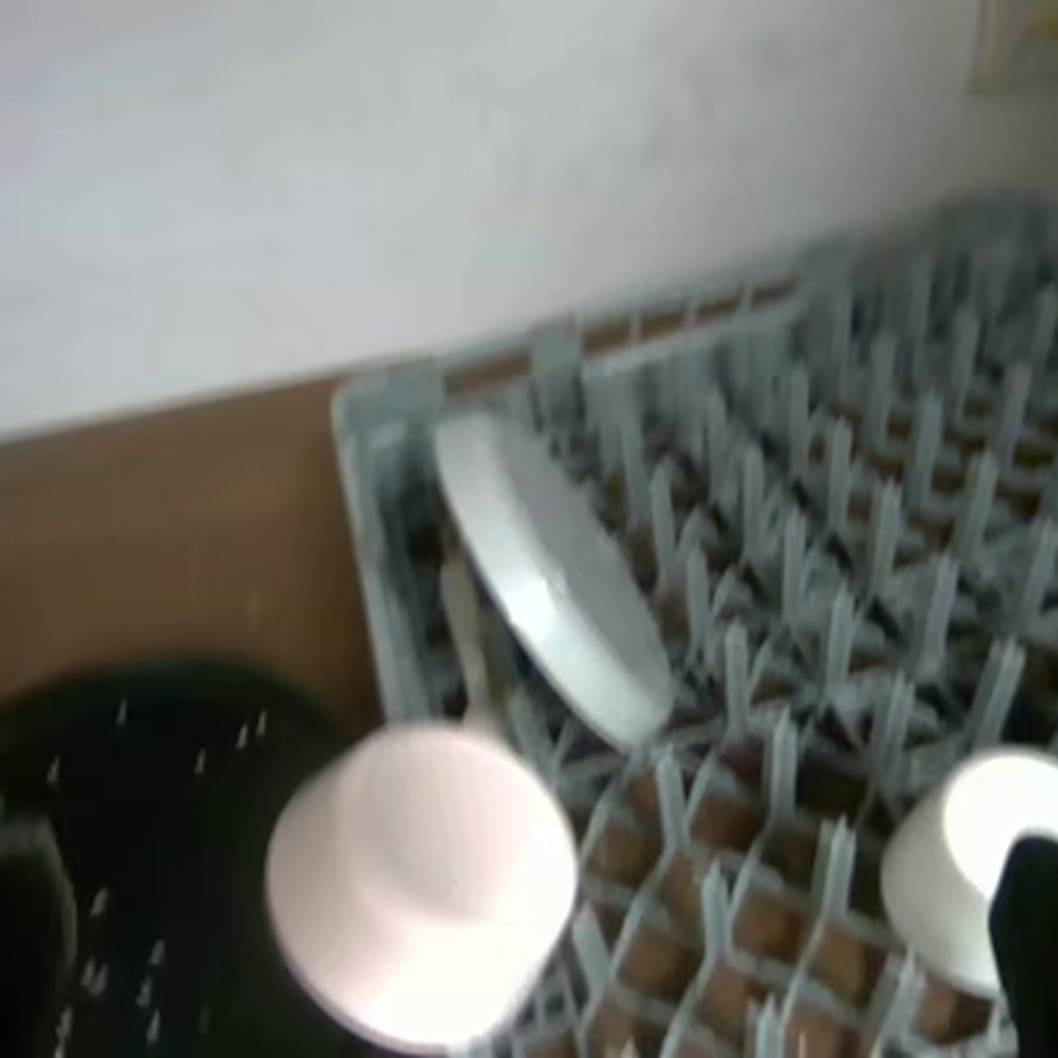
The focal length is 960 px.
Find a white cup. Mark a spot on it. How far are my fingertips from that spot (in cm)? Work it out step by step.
Where the fingertips would meet: pixel (515, 876), depth ≈ 9.5 cm
White cup: pixel (424, 850), depth ≈ 32.7 cm
Forward = object depth - fingertip depth = 32.7 - 9.5 = 23.2 cm
Right of the fingertips ≈ -3.2 cm
Down from the fingertips ≈ 7.7 cm
Straight-line distance = √(forward² + right² + down²) = √(23.2² + (-3.2)² + 7.7²) = 24.7 cm
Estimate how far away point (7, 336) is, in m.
0.761
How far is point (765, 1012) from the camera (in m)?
0.393
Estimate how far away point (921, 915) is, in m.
0.368
